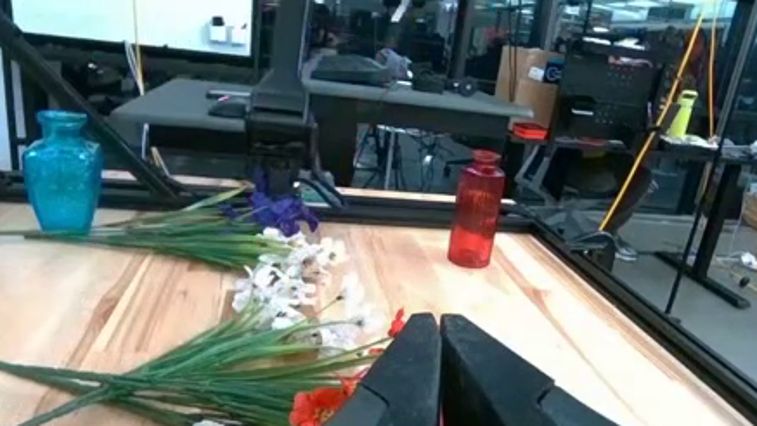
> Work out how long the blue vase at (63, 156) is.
12.3 centimetres.
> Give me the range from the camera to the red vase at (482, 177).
63.0 centimetres.
